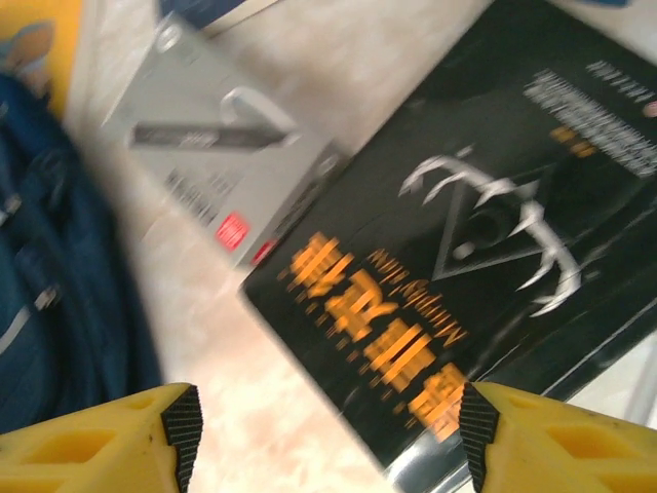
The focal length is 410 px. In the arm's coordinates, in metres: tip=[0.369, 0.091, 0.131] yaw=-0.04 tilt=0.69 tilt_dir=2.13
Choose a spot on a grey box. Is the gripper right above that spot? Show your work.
Grey box: at (244, 164)
Where the gripper would land: (425, 347)
Offset right in the picture ~ -0.089 m
Offset up in the picture ~ 0.095 m
Picture right, in the arm's axes = (cos(yaw), sin(yaw)) = (cos(-0.04), sin(-0.04)) = (0.999, -0.040)
Picture up, in the arm's axes = (-sin(yaw), cos(yaw)) = (0.040, 0.999)
Move = offset right * picture right + offset up * picture up = -0.089 * (0.999, -0.040) + 0.095 * (0.040, 0.999) = (-0.085, 0.098) m
New position = tip + move = (0.369, 0.091) + (-0.085, 0.098) = (0.284, 0.189) m
Length of the move = sqrt((-0.085)**2 + 0.098**2) = 0.130 m
Lined up (within 0.02 m)? 0.130 >= 0.02, so no
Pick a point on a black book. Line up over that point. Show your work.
Black book: at (479, 247)
Where the gripper would land: (425, 347)
Offset right in the picture ~ 0.025 m
Offset up in the picture ~ 0.046 m
Picture right, in the arm's axes = (cos(yaw), sin(yaw)) = (cos(-0.04), sin(-0.04)) = (0.999, -0.040)
Picture up, in the arm's axes = (-sin(yaw), cos(yaw)) = (0.040, 0.999)
Move = offset right * picture right + offset up * picture up = 0.025 * (0.999, -0.040) + 0.046 * (0.040, 0.999) = (0.027, 0.045) m
New position = tip + move = (0.369, 0.091) + (0.027, 0.045) = (0.396, 0.136) m
Length of the move = sqrt(0.027**2 + 0.045**2) = 0.052 m
Lined up before the move (within 0.02 m)? 0.052 >= 0.02, so no
